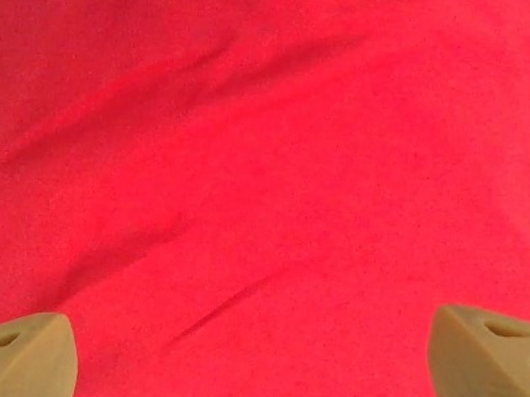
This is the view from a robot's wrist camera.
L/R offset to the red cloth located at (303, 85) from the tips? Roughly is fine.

Right by 0.02 m

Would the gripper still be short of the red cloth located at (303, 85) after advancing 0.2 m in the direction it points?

Nope

